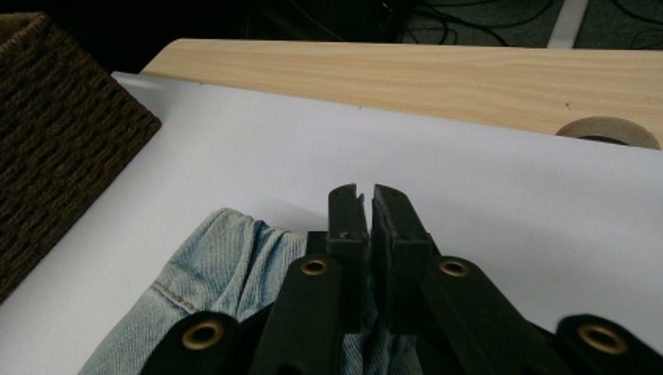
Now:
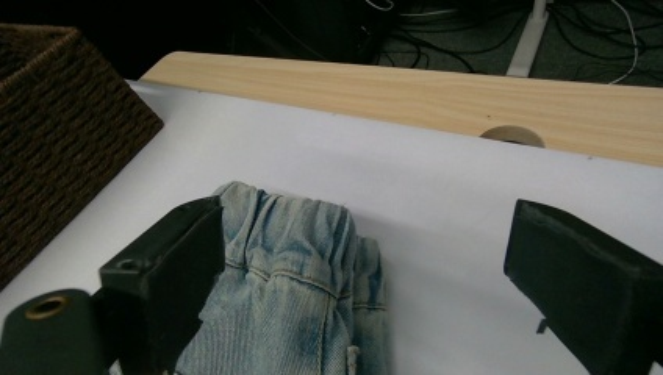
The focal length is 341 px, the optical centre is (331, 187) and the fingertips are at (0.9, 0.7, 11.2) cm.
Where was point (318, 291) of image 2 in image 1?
out of view
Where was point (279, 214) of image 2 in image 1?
[283, 259]
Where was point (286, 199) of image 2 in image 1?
[295, 236]
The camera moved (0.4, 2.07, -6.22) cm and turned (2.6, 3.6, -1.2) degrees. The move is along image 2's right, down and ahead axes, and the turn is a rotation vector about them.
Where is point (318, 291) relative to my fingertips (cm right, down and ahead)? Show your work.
Match in image 1: out of view, so can't triangulate
Estimated depth ≈ 15.7 cm
Right of the camera = (x - centre x) * depth / focal length = (318 - 331) * 15.7 / 341 = -0.6 cm
Down from the camera = (y - centre y) * depth / focal length = (291 - 187) * 15.7 / 341 = 4.8 cm
From the fingertips = (right, down, depth) - fingertips = (-0.6, 4.8, 15.7) - (0.9, 0.7, 11.2) = (-1.5, 4.1, 4.5) cm
Between the fingers? no
